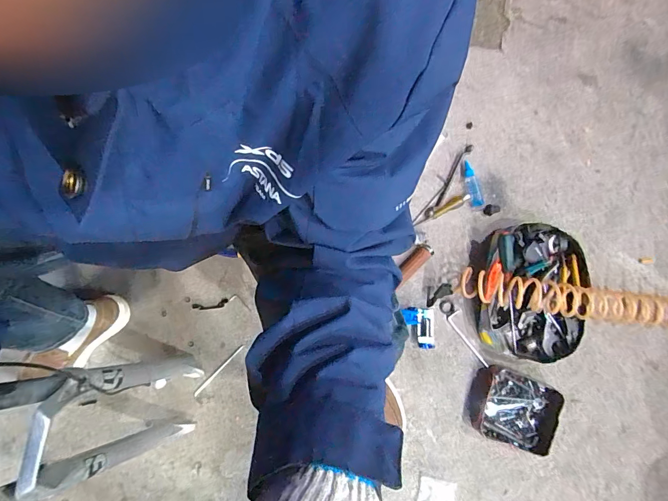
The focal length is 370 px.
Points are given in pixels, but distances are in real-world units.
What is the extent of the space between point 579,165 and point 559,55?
12.25 inches

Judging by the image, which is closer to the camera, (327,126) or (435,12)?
(435,12)

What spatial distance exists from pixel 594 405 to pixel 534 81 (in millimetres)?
814

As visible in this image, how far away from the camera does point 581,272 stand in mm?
838

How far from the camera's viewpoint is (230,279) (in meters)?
0.93

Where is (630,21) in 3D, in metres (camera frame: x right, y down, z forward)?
(0.826, -0.637, 1.033)

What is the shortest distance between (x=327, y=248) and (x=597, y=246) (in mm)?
892

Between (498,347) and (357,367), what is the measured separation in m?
0.72

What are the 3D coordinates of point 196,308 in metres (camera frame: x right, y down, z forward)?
(-0.336, 0.141, 0.920)

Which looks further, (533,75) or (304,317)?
(533,75)

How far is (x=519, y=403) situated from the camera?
82.6 centimetres

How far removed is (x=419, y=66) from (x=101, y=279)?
0.95 meters

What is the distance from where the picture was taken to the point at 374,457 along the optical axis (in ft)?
0.60

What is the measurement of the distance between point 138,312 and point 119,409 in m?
0.23

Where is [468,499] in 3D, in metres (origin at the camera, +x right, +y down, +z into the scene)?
(0.293, 0.543, 0.814)

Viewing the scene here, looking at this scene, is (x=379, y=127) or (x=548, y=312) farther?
(x=548, y=312)

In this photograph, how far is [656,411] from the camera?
80.7 centimetres

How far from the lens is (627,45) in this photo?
3.352ft

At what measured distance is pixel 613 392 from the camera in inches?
32.74

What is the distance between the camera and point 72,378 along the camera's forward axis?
0.55 meters

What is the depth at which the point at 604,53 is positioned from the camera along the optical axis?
100.8cm

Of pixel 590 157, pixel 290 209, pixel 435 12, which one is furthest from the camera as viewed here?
pixel 590 157

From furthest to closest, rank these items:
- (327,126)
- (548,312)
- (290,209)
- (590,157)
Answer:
(590,157) → (548,312) → (290,209) → (327,126)
